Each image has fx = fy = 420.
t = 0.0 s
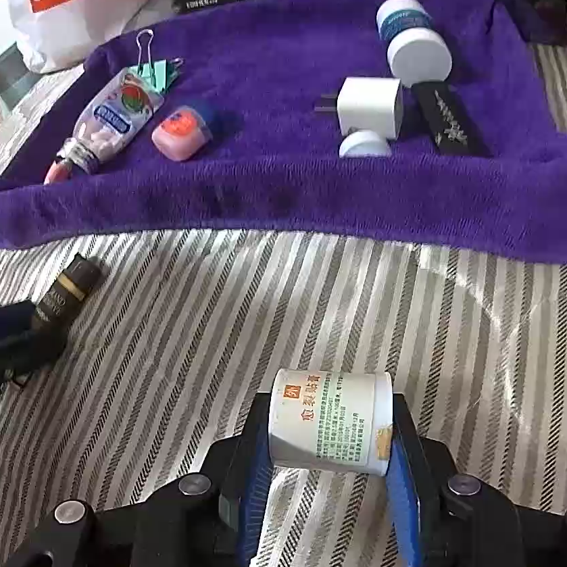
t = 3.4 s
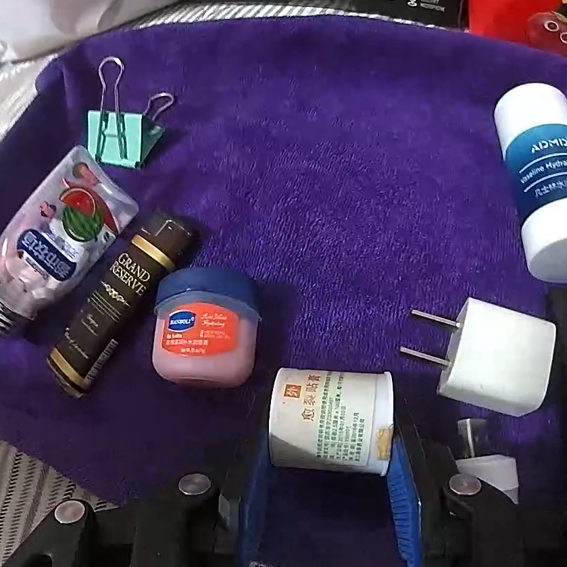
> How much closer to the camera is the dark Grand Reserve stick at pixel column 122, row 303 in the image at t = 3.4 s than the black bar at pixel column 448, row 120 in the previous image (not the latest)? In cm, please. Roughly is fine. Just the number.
5
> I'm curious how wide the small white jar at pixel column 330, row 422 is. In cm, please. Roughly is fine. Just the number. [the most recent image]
3
